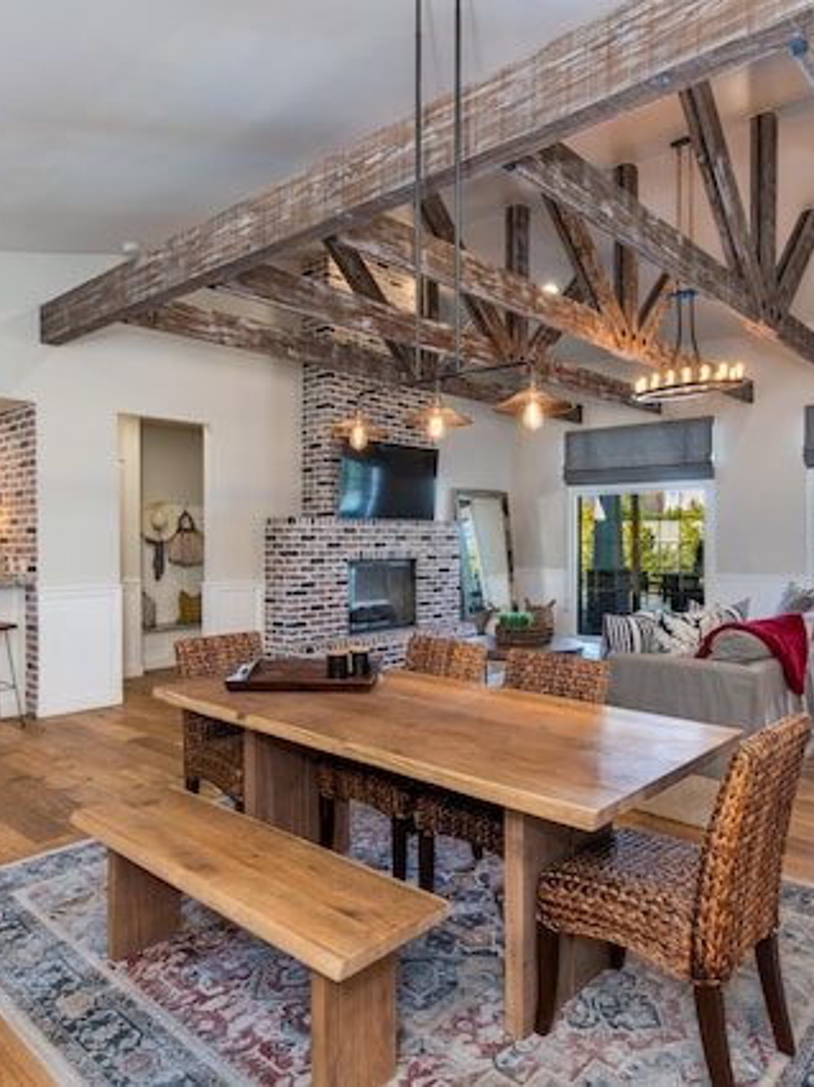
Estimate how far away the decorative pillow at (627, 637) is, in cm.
454.3
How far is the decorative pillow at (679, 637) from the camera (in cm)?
449.6
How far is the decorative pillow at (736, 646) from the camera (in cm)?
416.8
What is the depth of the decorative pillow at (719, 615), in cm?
489.5
